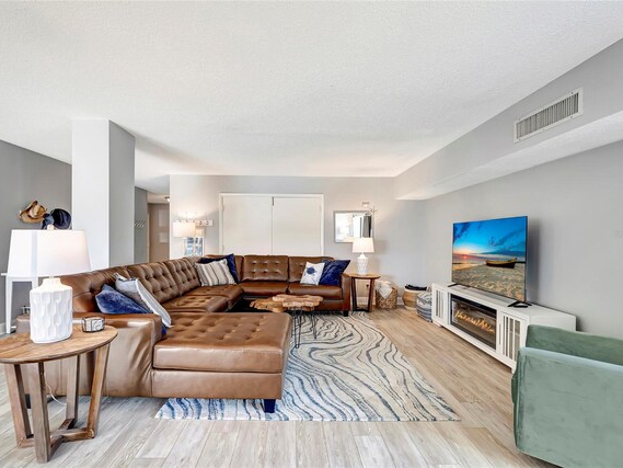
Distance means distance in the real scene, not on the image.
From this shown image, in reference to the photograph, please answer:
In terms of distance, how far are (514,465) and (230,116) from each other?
3317 millimetres

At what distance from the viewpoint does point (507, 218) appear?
330 centimetres

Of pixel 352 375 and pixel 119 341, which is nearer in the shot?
pixel 119 341

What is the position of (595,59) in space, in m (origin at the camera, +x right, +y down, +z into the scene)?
(1.76, -1.08, 2.03)

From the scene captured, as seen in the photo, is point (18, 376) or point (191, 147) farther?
point (191, 147)

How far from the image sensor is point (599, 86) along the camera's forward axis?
6.57 ft

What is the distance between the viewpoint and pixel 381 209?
241 inches

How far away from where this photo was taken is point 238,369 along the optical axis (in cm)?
211

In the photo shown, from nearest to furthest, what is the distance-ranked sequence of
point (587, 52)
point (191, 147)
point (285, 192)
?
1. point (587, 52)
2. point (191, 147)
3. point (285, 192)

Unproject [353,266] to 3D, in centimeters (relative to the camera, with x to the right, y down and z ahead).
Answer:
(79, 63, 613)

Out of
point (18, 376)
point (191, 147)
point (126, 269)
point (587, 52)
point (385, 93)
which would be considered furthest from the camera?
point (191, 147)

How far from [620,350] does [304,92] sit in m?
2.68

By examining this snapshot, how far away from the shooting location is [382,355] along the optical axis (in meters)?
3.28

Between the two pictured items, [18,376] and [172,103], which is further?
[172,103]

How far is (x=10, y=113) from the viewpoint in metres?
3.01

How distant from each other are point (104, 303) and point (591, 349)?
322cm

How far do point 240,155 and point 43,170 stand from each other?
9.67 feet

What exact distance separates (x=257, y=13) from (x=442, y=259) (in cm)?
456

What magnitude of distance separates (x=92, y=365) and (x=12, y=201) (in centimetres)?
343

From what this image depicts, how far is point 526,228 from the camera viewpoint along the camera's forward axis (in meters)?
3.04

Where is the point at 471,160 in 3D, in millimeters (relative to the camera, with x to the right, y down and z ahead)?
(1692, -780, 3431)

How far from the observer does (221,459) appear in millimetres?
1732

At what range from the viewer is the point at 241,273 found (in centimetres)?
542
